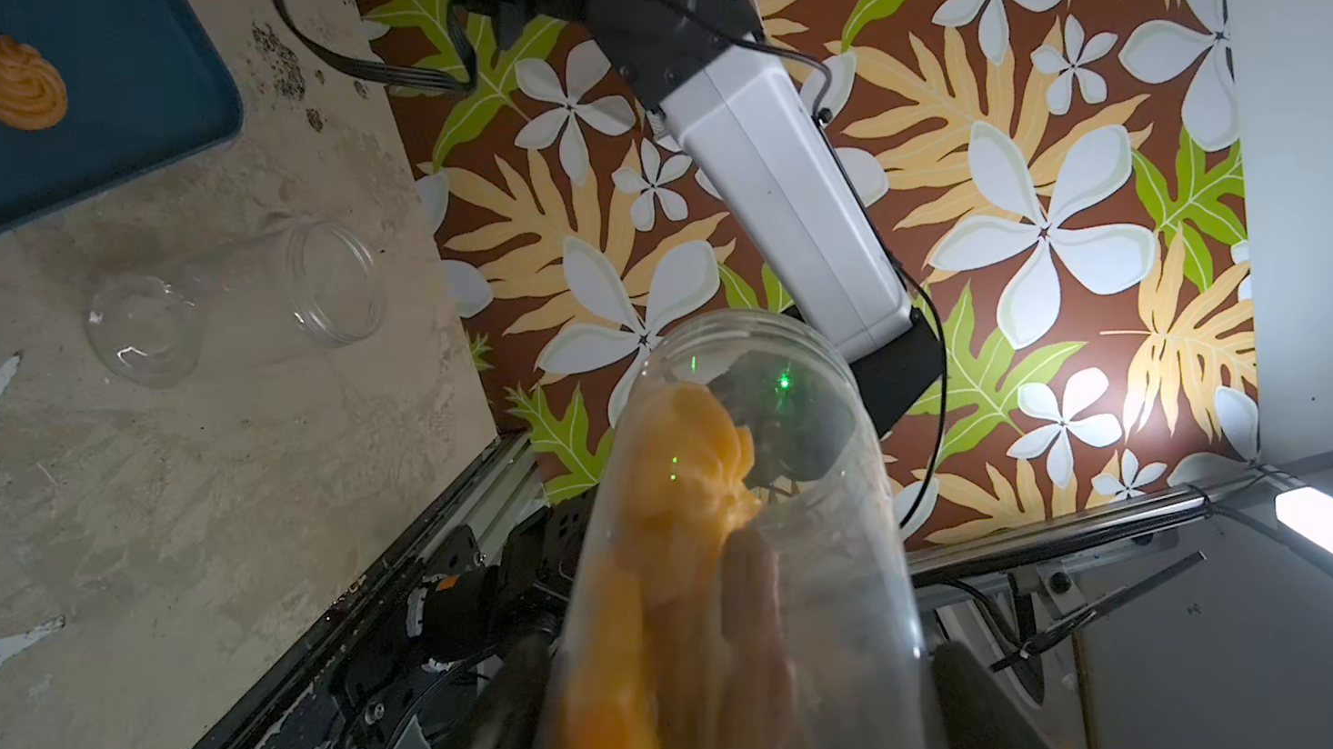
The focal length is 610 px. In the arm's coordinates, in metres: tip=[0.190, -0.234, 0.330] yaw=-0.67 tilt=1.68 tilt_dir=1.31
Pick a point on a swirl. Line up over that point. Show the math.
Swirl: pixel (21, 93)
Where the gripper would land: left of the image
Gap right in the image ≈ -0.239 m (measured parallel to the ground, though from here the point appears right of the landing spot)
Gap up in the image ≈ 0.201 m
Image right, in the arm's axes = (cos(yaw), sin(yaw)) = (cos(-0.67), sin(-0.67)) = (0.784, -0.621)
Image up, in the arm's axes = (-sin(yaw), cos(yaw)) = (0.621, 0.784)
Move = gap right × image right + gap up × image up = -0.239 × (0.784, -0.621) + 0.201 × (0.621, 0.784) = (-0.063, 0.306) m
New position = tip + move = (0.190, -0.234) + (-0.063, 0.306) = (0.127, 0.072) m
Length of the move = √((-0.063)² + 0.306²) = 0.312 m
Lined up to begin with (within 0.02 m)? 0.312 ≥ 0.02, so no
